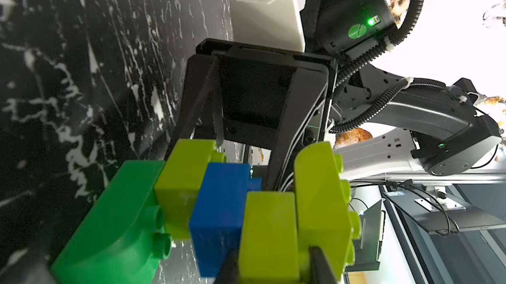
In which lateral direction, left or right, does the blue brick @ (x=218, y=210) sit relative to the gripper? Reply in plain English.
Looks like left.

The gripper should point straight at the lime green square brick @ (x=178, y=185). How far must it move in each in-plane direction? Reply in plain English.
The offset is 3.9 cm left and 1.0 cm up.

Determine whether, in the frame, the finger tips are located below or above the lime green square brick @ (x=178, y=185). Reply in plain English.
The finger tips appear below the lime green square brick @ (x=178, y=185) in the frame.

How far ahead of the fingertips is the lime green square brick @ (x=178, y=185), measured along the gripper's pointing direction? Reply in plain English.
That'd be 2.4 cm.

